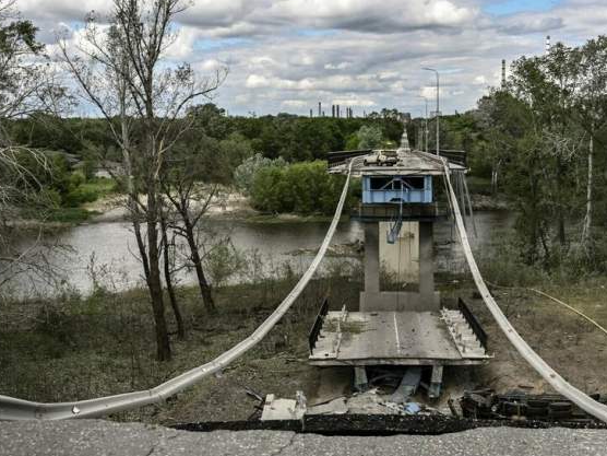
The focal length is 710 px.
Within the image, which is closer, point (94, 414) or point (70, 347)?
point (94, 414)

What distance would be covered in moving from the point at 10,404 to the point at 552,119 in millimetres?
32344

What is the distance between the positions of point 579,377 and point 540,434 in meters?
11.7

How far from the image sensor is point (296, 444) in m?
3.72

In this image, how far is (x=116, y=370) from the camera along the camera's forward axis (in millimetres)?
18343

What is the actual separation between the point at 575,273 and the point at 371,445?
27.5 m

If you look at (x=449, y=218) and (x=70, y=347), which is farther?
(x=449, y=218)

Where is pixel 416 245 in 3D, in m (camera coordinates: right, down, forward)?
(4.83, 0.75, 30.16)

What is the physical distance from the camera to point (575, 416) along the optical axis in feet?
30.5

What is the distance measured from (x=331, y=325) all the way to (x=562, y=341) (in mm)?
6056

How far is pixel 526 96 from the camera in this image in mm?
34081

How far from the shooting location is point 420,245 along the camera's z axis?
2262 centimetres

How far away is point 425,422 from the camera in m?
3.96

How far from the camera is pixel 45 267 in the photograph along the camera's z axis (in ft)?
43.3

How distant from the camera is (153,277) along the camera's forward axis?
1945 cm

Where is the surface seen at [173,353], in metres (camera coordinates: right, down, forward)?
(-3.55, 3.47, 20.32)

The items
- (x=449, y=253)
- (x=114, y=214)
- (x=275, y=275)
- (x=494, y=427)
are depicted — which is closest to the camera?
(x=494, y=427)

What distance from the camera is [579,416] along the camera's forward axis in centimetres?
933

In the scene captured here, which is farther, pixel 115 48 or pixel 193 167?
pixel 193 167

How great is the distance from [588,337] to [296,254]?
24.8 metres

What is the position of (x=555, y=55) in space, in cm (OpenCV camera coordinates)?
(1100, -758, 3019)

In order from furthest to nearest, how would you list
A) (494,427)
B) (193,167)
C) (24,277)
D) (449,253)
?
(449,253) → (24,277) → (193,167) → (494,427)

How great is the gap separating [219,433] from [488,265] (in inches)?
1067
